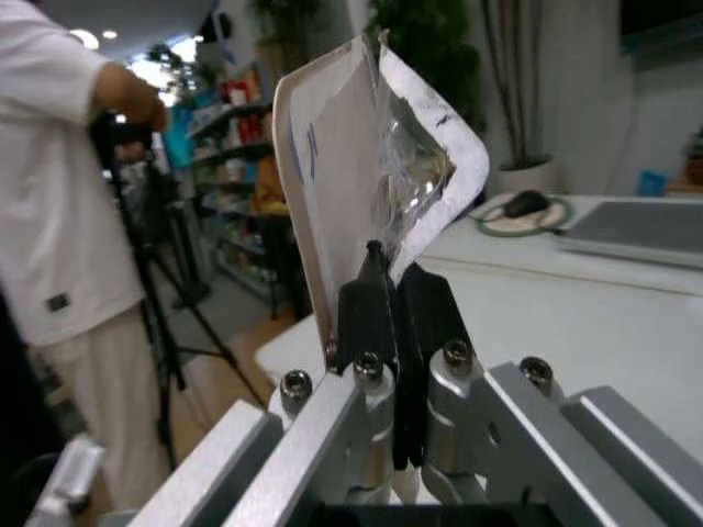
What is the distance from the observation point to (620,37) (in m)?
1.88

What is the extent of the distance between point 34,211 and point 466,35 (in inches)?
103.68

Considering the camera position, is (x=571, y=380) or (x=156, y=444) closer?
(x=571, y=380)

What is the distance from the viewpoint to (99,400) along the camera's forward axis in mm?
1012

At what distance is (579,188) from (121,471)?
2674 millimetres

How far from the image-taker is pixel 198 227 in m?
4.32

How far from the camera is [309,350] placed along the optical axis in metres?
0.65

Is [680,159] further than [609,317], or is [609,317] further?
[680,159]

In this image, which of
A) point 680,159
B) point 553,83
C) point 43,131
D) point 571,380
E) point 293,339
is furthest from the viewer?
point 553,83

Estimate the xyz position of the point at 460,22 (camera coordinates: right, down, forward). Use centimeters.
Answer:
(77.8, -124.3, 239.7)

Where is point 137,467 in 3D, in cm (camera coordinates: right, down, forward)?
(-64.6, 46.7, 109.2)

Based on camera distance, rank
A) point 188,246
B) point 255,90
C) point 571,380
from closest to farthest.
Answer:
point 571,380 < point 255,90 < point 188,246

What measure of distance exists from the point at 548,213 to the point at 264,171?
2.11m

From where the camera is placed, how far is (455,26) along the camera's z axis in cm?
240.8

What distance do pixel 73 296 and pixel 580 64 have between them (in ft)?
8.81

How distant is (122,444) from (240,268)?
2.58 meters

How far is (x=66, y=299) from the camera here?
92.5 cm

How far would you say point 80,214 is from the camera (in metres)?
0.92

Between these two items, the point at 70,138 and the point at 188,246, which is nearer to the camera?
the point at 70,138

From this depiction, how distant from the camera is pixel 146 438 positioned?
110.8cm

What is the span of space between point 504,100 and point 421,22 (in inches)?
27.54

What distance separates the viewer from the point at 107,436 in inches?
40.93

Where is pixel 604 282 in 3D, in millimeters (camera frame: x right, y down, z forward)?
(412, 20, 559)
